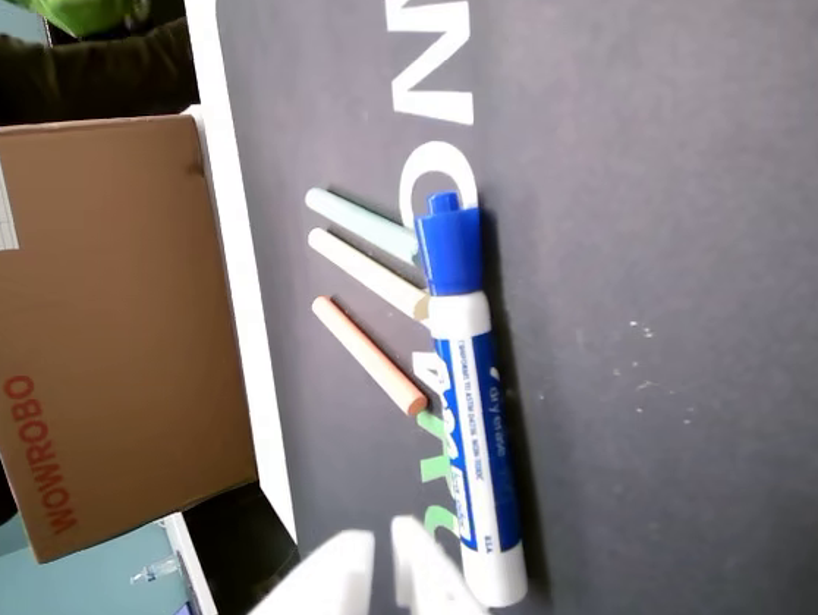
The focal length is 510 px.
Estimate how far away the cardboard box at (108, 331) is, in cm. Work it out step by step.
Real size: about 38.8 cm
Endpoints: (42, 124), (167, 514)
Size in the image = sqrt((167 - 42)^2 + (514 - 124)^2) = 410 px
Distance = focal length * real size / size in the image = 510 * 38.8 / 410 = 48.3 cm
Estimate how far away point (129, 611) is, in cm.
231.5
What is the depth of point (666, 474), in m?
0.110
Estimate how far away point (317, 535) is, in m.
0.339
